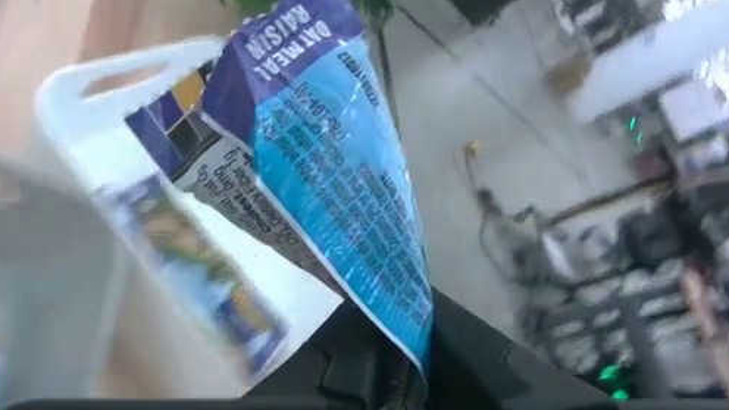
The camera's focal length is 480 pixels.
| distance camera to the blue oatmeal-raisin bar near x=321, y=144 | 8 cm |
| distance camera to pixel x=41, y=30 | 30 cm |
| distance camera to pixel x=695, y=353 | 233 cm |
| distance camera to pixel x=325, y=118 | 8 cm |
| distance camera to pixel x=335, y=44 | 8 cm |
| distance camera to pixel x=0, y=309 | 22 cm |
